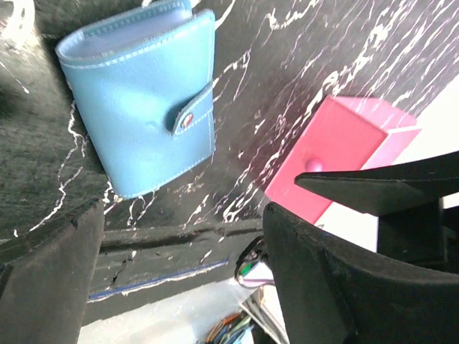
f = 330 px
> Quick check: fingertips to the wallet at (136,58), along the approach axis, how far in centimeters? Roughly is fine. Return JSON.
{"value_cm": 4}
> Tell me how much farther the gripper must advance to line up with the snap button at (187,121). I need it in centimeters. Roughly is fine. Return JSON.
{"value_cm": 5}
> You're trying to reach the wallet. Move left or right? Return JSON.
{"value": "left"}
